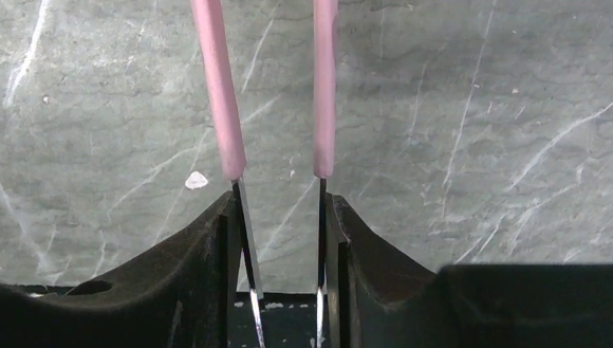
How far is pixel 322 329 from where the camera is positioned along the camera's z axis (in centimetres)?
27.6

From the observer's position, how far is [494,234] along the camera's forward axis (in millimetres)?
245

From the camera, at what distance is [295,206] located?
22.2 cm

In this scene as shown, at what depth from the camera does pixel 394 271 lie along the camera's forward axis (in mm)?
82

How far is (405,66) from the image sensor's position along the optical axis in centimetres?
18.5

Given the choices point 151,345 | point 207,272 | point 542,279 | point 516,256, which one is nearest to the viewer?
point 542,279

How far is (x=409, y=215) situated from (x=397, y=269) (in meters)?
0.15

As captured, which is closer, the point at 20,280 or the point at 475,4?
the point at 475,4

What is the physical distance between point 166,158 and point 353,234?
122 millimetres

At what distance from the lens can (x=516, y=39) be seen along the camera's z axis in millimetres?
182

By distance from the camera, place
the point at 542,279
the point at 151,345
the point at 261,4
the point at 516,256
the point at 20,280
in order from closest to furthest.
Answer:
1. the point at 542,279
2. the point at 151,345
3. the point at 261,4
4. the point at 20,280
5. the point at 516,256

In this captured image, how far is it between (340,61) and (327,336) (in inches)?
6.78

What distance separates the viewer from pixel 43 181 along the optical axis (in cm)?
20.1

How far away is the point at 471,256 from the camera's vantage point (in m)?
0.25

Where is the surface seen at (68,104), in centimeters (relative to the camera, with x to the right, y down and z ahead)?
(-9.6, -2.8, 18.1)

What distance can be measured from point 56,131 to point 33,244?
68 mm

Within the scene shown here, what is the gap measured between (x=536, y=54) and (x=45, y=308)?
19.7 cm

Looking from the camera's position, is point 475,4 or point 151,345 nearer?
point 151,345

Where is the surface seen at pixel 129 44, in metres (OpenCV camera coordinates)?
(-0.067, -0.049, 0.169)

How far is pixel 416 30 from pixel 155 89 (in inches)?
4.17

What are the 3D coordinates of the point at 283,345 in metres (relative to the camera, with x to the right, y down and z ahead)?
(-0.014, 0.102, 0.281)

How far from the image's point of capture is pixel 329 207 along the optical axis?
0.13m

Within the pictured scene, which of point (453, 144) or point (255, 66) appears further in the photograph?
point (453, 144)
